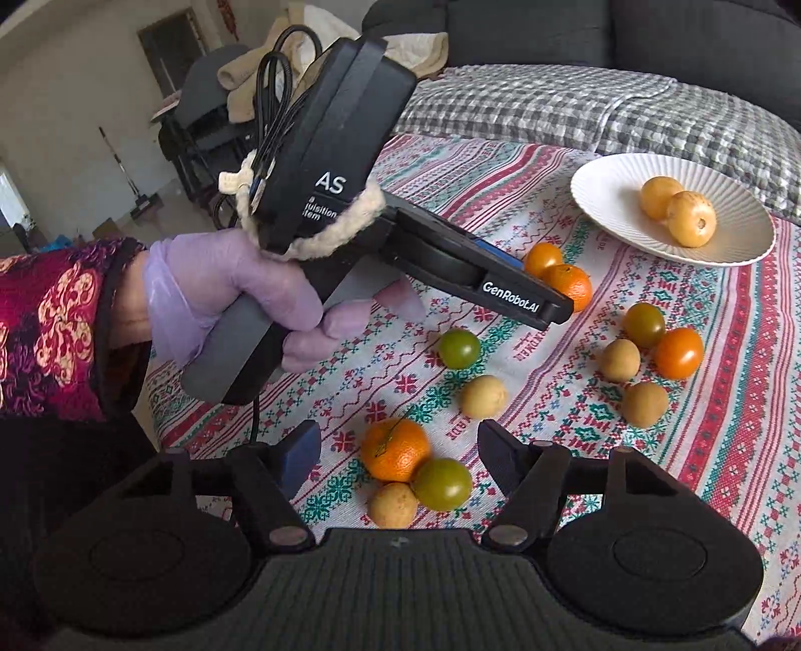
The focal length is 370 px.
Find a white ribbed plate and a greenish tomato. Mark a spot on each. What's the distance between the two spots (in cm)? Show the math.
White ribbed plate: pixel (605, 188), depth ≈ 31.5 cm
Greenish tomato: pixel (457, 346), depth ≈ 24.3 cm
Difference in the image plane ≈ 23.5 cm
Depth difference = 31.5 - 24.3 = 7.2 cm
Straight-line distance = √(difference in the image plane² + depth difference²) = √(23.5² + 7.2²) = 24.6 cm
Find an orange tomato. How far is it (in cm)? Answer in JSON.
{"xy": [680, 351], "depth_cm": 17.9}
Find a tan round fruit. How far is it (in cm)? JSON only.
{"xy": [646, 401], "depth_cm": 17.1}
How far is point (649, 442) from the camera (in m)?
0.173
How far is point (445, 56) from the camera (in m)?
0.993
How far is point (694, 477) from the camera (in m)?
0.146
